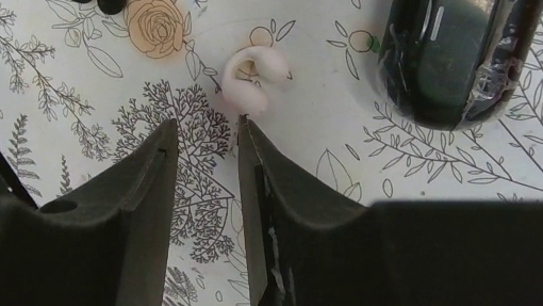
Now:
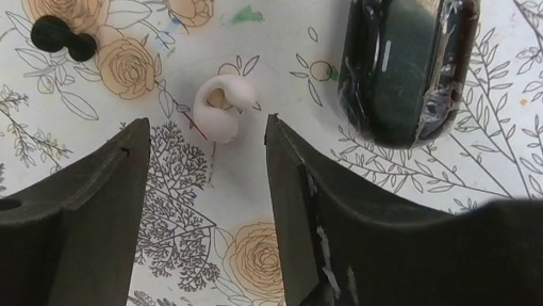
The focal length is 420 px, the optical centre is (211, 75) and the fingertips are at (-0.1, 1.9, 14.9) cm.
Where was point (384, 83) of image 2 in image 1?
[432, 54]
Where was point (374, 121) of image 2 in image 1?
[416, 95]
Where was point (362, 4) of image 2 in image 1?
out of view
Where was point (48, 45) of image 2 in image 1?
out of view
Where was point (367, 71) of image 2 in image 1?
[414, 40]
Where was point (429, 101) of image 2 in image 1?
[482, 77]
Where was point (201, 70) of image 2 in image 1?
[233, 32]
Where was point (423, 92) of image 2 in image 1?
[476, 66]
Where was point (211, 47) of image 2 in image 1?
[245, 8]
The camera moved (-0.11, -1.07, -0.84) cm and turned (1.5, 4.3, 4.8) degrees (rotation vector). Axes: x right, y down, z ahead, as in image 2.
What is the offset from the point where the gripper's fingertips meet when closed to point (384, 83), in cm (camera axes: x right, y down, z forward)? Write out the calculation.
Same point in image 1: (432, 54)
Lens distortion: small
Corrected for the turn = (432, 54) rotated by (-1.5, -4.3, -4.8) degrees = (391, 49)
Disparity in y = 49 - 83 = -34 px
Pixels from centre = 49 - 75 = -26 px
Depth = (focal length * move down - pixels from centre * move ahead) / disparity = (420 * (-1.07) - (-26) * (-0.84)) / (-34) = (-449.4 - 21.84) / (-34) = -471.24 / (-34) = 13.9 cm
Right of the camera = (x - centre x) * depth / focal length = (384 - 211) * 13.9 / 420 = 5.7 cm
Down from the camera = (y - centre y) * depth / focal length = (83 - 75) * 13.9 / 420 = 0.3 cm
From the fingertips = (right, down, depth) - fingertips = (5.7, 0.3, 13.9) - (-0.1, 1.9, 14.9) = (5.8, -1.6, -1.0) cm
Between the fingers? no
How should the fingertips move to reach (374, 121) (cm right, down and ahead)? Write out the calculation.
Same point in image 1: (416, 95)
Lens distortion: small
Corrected for the turn = (416, 95) rotated by (-1.5, -4.3, -4.8) degrees = (380, 90)
Disparity in y = 90 - 121 = -31 px
Pixels from centre = 90 - 75 = 15 px
Depth = (focal length * move down - pixels from centre * move ahead) / disparity = (420 * (-1.07) - 15 * (-0.84)) / (-31) = (-449.4 - (-12.6)) / (-31) = -436.8 / (-31) = 14.1 cm
Right of the camera = (x - centre x) * depth / focal length = (374 - 211) * 14.1 / 420 = 5.5 cm
Down from the camera = (y - centre y) * depth / focal length = (121 - 75) * 14.1 / 420 = 1.5 cm
From the fingertips = (right, down, depth) - fingertips = (5.5, 1.5, 14.1) - (-0.1, 1.9, 14.9) = (5.6, -0.4, -0.8) cm
Between the fingers? no
